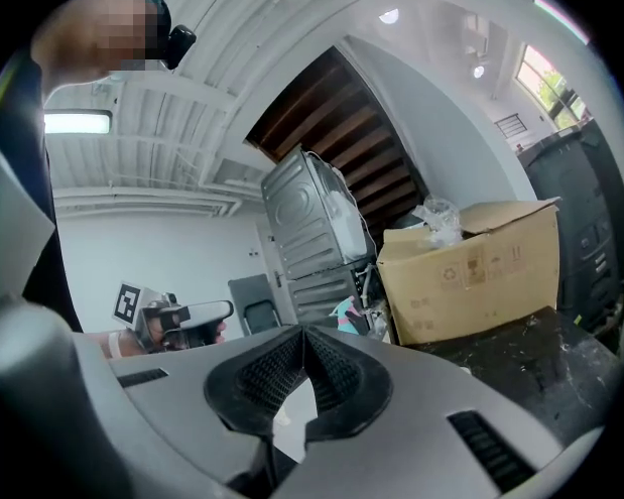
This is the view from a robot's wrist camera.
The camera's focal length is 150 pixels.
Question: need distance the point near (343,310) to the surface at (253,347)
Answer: The distance is about 417 mm.

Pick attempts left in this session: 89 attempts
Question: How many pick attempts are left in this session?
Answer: There are 89 attempts left in this session.

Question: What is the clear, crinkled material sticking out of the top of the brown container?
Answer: Clear plastic wrap

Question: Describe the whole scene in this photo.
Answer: A wide-angle view looks past a gripper's grey body and black textured fingers into an indoor space with a white beamed ceiling. An open cardboard box with clear plastic wrap sits on a dark surface to the right, with grey ridged cases and the underside of a wooden staircase behind it. On the left, a person's hand holds another device that has a black-and-white square marker on it.

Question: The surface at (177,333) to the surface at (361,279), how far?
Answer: It's about 777 mm.

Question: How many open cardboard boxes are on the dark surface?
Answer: There is one open cardboard box.

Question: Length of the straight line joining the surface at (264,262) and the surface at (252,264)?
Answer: About 234 mm, straight-line.

